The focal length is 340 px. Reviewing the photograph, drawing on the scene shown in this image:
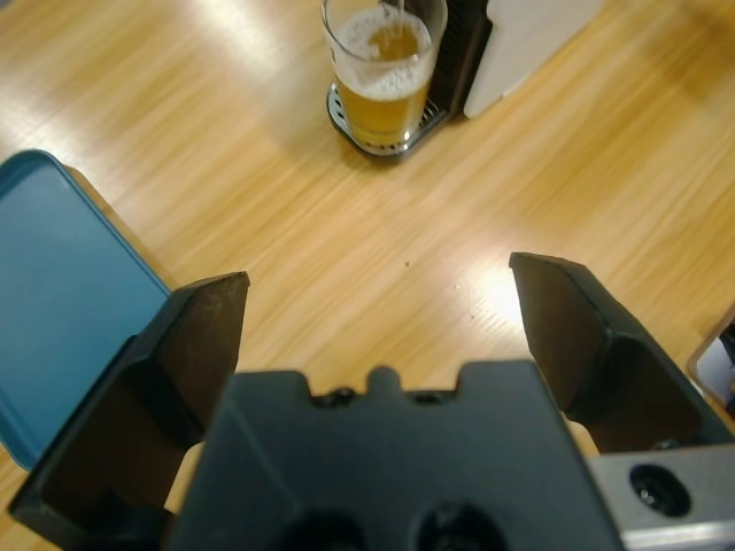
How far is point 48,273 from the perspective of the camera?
27.9cm

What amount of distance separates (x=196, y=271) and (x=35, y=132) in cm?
20.5

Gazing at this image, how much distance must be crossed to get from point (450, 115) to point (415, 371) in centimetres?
21.5

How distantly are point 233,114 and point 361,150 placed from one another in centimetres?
12.2

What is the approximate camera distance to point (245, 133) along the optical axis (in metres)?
0.300

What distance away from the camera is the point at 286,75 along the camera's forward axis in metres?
0.308

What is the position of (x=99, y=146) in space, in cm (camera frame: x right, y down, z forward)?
(-24.3, -13.4, 29.6)

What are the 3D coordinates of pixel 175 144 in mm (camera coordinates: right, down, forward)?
(-175, -135, 298)

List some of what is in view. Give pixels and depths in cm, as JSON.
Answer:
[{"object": "coffee", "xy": [379, 103], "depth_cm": 22.5}]

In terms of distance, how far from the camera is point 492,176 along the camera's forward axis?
0.299 meters

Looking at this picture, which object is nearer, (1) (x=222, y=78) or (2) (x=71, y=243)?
(2) (x=71, y=243)

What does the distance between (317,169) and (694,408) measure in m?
0.291

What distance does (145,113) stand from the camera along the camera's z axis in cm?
30.1

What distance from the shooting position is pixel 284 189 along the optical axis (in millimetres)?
294

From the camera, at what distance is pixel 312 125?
30.2cm

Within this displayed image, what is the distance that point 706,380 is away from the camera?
0.270 m
